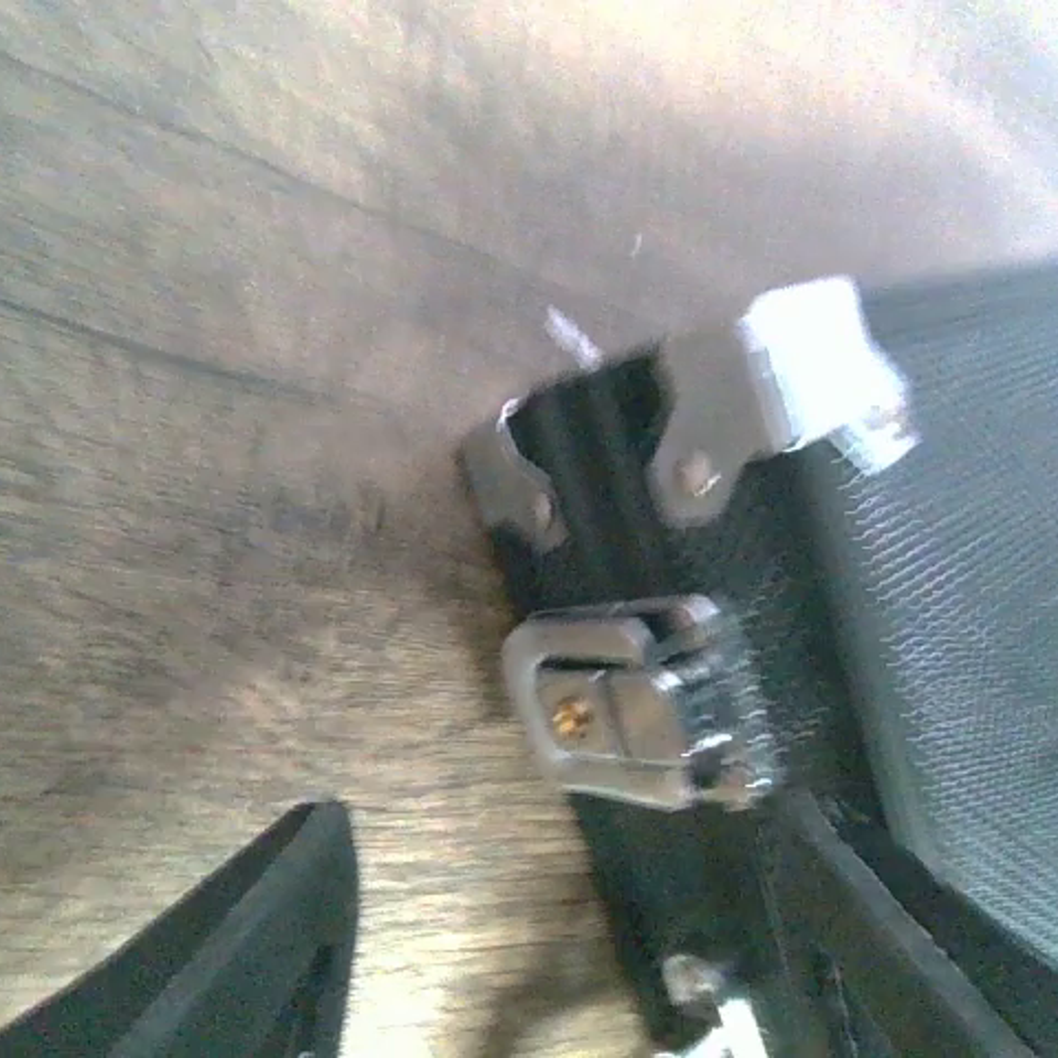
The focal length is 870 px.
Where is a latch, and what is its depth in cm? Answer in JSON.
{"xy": [642, 706], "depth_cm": 10.3}
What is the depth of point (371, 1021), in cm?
11.8
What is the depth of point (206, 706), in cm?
11.1
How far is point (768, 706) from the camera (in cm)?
9.9
